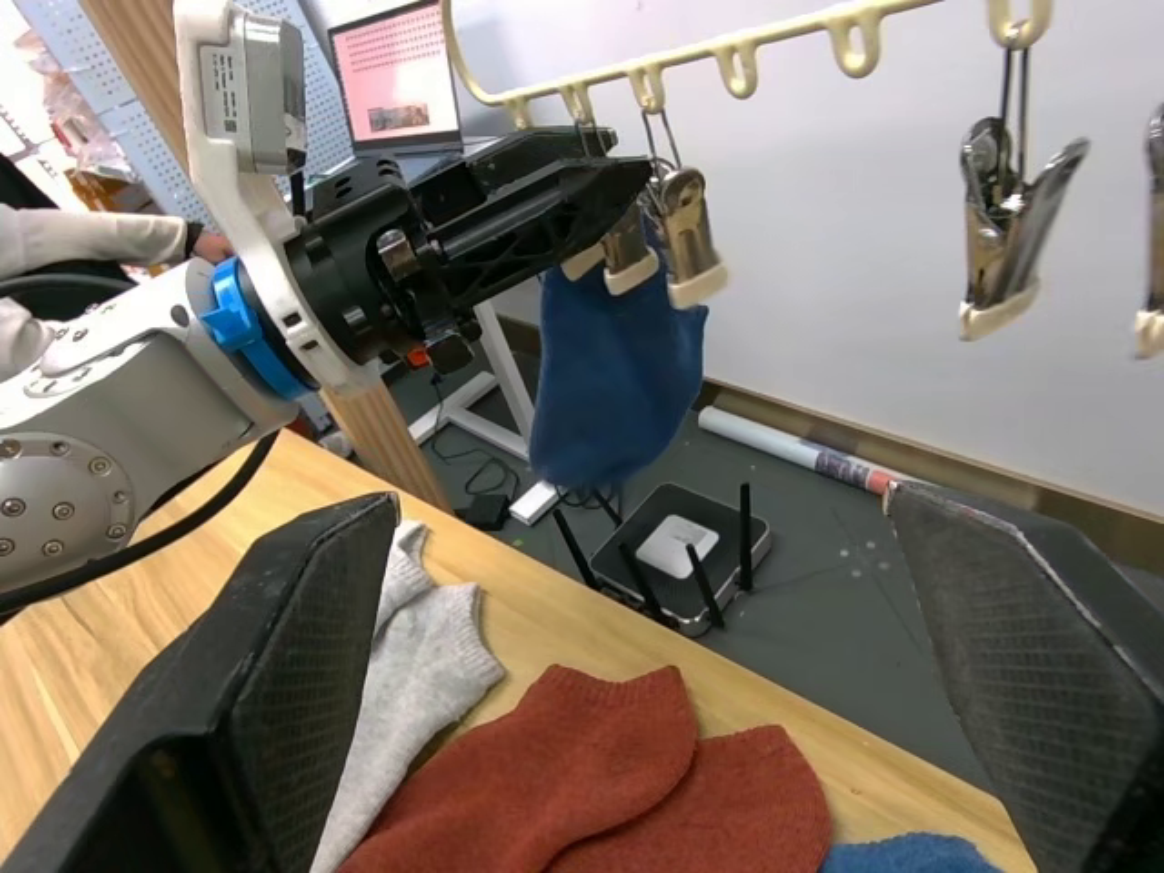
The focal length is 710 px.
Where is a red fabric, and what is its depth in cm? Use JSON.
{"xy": [588, 753], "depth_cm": 30.8}
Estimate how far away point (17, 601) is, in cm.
19.7
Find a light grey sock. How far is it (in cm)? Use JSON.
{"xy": [430, 664], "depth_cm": 36.9}
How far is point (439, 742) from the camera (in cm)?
34.1
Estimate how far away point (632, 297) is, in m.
0.274
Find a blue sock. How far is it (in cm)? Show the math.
Position in the image: (621, 382)
Edges: (541, 373), (699, 384)
Size in the image = √((699 − 541)² + (384 − 373)²) = 158 px
True size ≈ 7.1 cm
Distance from the camera = focal length × true size ÷ size in the image = 710 × 7.1 ÷ 158 = 31.9 cm
